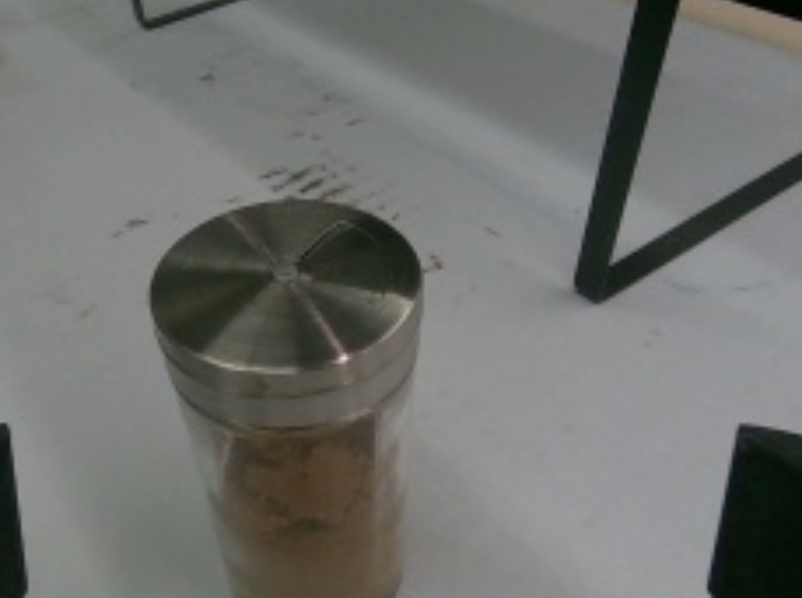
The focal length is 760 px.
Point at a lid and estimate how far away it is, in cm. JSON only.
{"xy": [285, 288], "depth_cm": 13.3}
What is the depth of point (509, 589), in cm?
19.9
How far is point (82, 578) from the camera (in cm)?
21.2
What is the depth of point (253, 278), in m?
0.136
